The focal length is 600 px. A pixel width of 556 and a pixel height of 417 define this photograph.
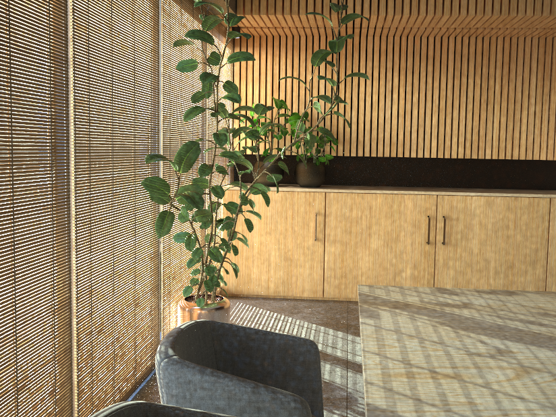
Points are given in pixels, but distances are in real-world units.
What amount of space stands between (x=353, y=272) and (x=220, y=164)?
1925 millimetres

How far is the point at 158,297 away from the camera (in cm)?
465

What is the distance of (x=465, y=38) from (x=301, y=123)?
321cm

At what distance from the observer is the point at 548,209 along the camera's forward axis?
642 cm

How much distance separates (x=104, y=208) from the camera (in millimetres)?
3577

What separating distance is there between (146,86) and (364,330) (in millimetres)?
2506

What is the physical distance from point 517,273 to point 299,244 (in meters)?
2.44

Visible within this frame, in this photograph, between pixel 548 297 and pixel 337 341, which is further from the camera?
pixel 337 341

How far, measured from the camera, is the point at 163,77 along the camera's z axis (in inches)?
181

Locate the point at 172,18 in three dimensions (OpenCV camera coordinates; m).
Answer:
(-0.84, -1.52, 4.79)

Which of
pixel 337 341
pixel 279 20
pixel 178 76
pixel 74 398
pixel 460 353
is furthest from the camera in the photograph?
pixel 279 20

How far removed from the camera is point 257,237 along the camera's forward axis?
6.83 m

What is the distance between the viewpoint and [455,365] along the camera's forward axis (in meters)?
2.19

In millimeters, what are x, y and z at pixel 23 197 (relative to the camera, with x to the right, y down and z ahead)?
(-1120, -50, 2692)

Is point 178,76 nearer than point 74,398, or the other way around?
point 74,398

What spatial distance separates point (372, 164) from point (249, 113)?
5.40 ft

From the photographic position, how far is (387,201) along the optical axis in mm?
6618

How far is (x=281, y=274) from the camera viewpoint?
269 inches

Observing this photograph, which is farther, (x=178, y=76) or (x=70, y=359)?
(x=178, y=76)

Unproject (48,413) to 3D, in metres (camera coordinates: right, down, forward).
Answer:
(-1.12, 1.00, 2.97)

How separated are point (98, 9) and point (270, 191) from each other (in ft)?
11.8

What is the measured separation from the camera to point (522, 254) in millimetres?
6500

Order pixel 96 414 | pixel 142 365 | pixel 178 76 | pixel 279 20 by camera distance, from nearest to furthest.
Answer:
pixel 96 414
pixel 142 365
pixel 178 76
pixel 279 20
